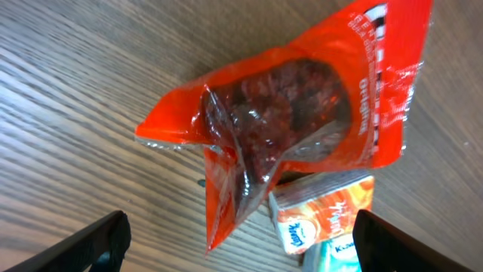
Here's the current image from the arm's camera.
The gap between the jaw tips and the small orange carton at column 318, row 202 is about 3.4 inches.
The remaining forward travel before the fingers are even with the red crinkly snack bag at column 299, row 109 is 1.4 inches.
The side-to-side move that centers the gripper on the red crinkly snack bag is 1.1 inches right.
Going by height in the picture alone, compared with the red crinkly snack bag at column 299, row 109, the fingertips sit lower.
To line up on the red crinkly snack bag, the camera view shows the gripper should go up.
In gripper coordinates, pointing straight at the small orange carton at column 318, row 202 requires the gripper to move down.
